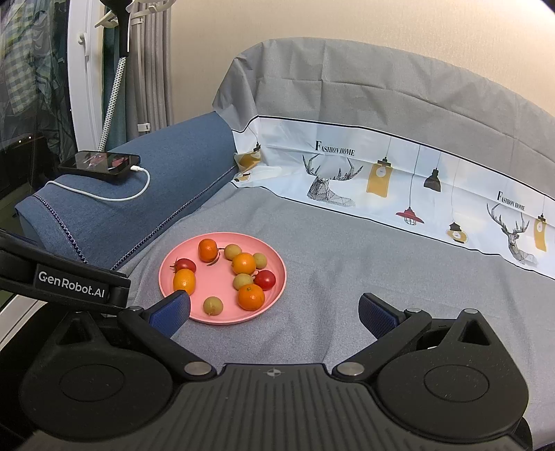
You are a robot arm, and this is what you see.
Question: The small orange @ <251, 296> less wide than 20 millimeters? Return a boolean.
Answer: False

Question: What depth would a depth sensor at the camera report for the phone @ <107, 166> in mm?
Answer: 348 millimeters.

